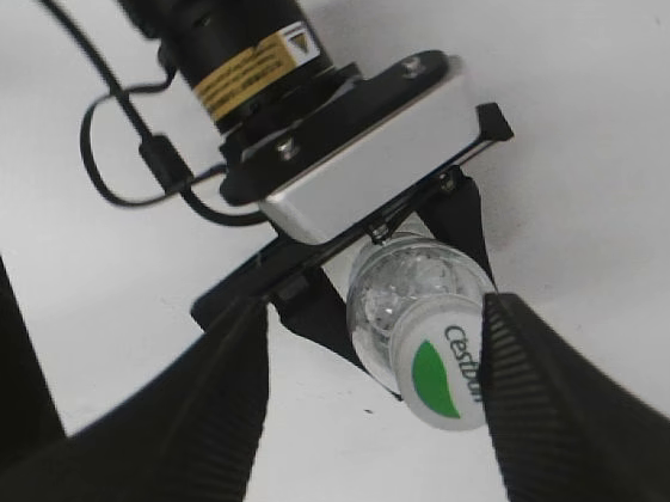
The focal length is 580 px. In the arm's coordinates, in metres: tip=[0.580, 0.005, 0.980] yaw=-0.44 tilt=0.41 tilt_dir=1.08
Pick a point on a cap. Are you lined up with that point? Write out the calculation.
Cap: pixel (444, 372)
Spot straight below the gripper: (369, 280)
Gap right in the picture: about 0.018 m
Gap up in the picture: about -0.014 m
Picture right, in the arm's axes = (cos(yaw), sin(yaw)) = (cos(-0.44), sin(-0.44)) = (0.905, -0.426)
Picture up, in the arm's axes = (-sin(yaw), cos(yaw)) = (0.426, 0.905)
Move = gap right * picture right + gap up * picture up = 0.018 * (0.905, -0.426) + (-0.014) * (0.426, 0.905) = (0.010, -0.020) m
Goal = tip + move = (0.580, 0.005) + (0.010, -0.020) = (0.590, -0.015) m
Distance to move = sqrt(0.010^2 + (-0.020)^2) = 0.022 m
Lined up (within 0.02 m)? 0.022 >= 0.02, so no
